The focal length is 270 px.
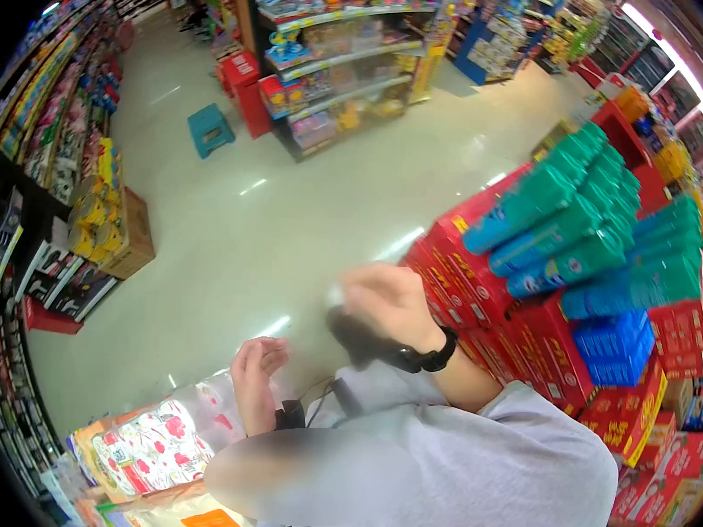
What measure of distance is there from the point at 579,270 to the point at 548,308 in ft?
0.37

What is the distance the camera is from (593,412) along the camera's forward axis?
19.67 inches

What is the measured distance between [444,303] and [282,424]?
1.756 ft

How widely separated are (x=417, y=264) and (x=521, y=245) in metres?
0.35

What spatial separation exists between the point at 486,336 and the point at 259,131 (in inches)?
73.26

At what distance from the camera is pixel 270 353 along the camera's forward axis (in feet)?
1.26

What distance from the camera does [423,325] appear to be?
272 mm

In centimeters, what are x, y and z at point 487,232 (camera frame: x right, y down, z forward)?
(24.9, -5.7, 44.9)

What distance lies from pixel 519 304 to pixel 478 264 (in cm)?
12.9

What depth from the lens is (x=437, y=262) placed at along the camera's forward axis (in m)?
0.63

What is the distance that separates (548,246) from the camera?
35.0 centimetres

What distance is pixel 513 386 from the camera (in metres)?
0.32

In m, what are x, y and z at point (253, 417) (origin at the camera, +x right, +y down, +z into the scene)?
(-0.139, 0.212, 0.313)

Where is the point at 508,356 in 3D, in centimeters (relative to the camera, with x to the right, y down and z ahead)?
(40.3, 24.5, 58.5)

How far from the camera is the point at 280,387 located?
2.903 feet

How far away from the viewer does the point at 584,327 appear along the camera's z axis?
1.141 feet

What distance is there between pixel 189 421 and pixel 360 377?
0.37 metres

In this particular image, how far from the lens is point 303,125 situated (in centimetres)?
134.7
